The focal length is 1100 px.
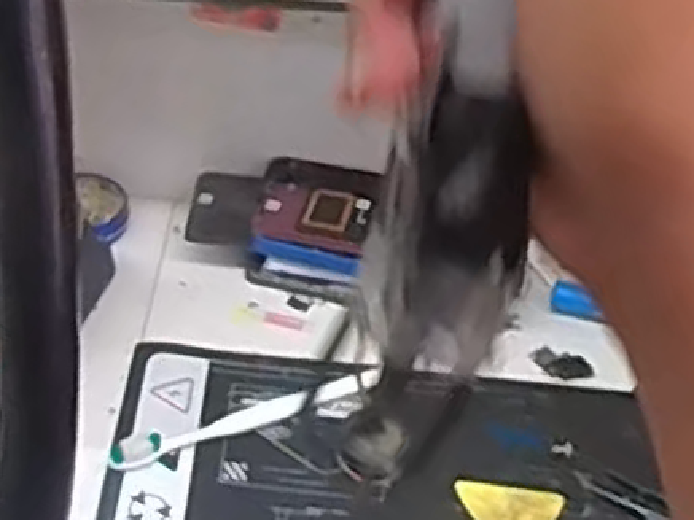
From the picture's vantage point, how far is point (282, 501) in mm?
620

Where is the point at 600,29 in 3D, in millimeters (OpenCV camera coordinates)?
(43, -40, 206)

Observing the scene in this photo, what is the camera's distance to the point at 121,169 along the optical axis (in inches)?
30.81

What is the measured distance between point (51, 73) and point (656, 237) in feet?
0.39

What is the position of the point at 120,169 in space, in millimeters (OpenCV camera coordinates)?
(-165, -66, 782)

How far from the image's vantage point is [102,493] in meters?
0.61

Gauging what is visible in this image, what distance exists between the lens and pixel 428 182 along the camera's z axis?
0.798 ft

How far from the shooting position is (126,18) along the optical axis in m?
0.74

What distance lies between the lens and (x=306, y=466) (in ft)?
2.10

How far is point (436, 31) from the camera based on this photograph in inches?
9.13

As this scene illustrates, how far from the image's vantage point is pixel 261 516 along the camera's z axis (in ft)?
2.01

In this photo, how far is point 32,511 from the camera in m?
0.21

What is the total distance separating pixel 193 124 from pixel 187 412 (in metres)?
0.23

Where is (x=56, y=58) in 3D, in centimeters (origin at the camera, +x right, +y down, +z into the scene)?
(-4.8, -3.4, 17.7)
